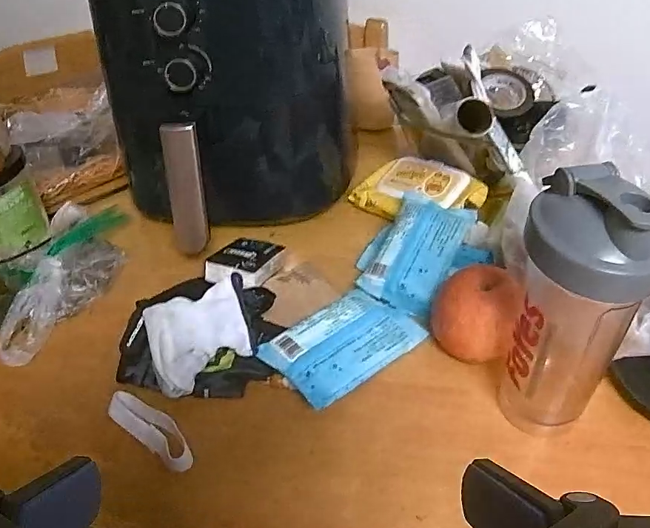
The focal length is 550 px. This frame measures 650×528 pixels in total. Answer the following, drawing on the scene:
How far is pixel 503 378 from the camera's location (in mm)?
383

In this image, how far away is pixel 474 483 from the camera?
0.133 meters

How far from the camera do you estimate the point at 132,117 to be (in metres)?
0.506

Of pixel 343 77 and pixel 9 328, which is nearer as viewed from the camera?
pixel 9 328

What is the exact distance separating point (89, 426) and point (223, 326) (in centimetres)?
13.4

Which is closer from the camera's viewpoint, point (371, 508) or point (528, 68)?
point (371, 508)

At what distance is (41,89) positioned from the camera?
2.839 feet

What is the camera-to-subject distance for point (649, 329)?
0.337 metres

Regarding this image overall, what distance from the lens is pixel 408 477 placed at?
0.353 meters

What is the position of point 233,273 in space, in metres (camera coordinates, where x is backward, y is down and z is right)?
(-0.430, 0.007, -0.071)

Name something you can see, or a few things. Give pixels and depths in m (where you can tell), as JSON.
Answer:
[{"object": "shaker bottle", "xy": [580, 303], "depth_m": 0.284}, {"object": "white elastic band", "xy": [149, 433]}, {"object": "apple", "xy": [476, 315], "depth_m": 0.400}]

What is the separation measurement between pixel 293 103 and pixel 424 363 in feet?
0.840

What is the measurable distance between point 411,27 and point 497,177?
1.024 feet

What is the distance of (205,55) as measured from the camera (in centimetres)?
44.9

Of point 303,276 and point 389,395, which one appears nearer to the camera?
point 389,395

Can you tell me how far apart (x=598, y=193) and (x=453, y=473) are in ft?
0.677

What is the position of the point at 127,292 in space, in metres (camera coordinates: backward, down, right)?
(-0.512, 0.026, -0.189)

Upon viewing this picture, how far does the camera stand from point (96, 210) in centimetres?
63.3
